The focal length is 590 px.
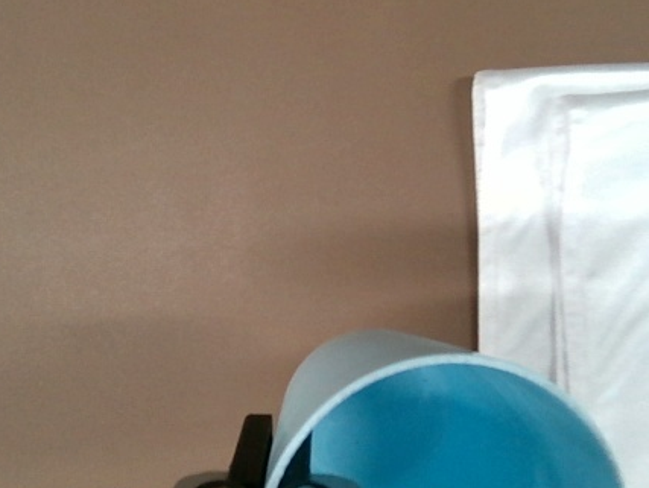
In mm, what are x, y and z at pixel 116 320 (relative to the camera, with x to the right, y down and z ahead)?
(-113, 41, 317)

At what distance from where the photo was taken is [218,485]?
0.120 meters

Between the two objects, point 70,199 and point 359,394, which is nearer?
point 359,394

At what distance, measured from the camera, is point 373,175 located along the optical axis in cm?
32.1

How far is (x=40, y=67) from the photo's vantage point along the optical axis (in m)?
0.317

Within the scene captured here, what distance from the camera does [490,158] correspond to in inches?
12.54

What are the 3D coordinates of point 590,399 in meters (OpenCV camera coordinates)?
(0.143, 0.084, 0.318)

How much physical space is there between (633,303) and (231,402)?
224mm

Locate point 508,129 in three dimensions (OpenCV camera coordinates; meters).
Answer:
(0.099, -0.061, 0.318)

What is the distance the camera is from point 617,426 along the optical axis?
32.0 cm

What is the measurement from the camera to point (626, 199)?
0.319 metres

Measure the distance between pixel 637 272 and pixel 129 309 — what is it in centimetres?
27.6

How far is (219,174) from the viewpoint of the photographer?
1.047ft

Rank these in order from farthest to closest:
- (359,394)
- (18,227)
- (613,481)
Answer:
(18,227)
(359,394)
(613,481)

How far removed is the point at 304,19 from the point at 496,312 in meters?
0.190

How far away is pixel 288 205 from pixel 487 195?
10.7 centimetres

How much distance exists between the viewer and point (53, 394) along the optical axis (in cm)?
31.6

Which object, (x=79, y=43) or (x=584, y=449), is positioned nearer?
(x=584, y=449)

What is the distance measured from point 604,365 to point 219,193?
0.228 meters

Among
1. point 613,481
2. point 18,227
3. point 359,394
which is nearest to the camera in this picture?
point 613,481

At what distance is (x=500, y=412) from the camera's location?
0.606ft

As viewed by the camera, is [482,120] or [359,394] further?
[482,120]

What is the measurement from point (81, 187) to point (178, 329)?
0.093 m
